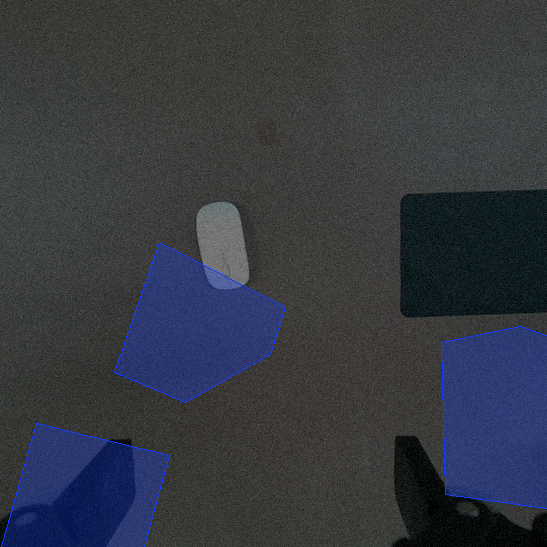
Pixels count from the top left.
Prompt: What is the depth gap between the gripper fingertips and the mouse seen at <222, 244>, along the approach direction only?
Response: 41.4 centimetres

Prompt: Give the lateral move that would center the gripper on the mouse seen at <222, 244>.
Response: left by 8.2 centimetres

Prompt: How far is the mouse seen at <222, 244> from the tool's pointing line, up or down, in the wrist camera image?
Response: up by 7.0 centimetres

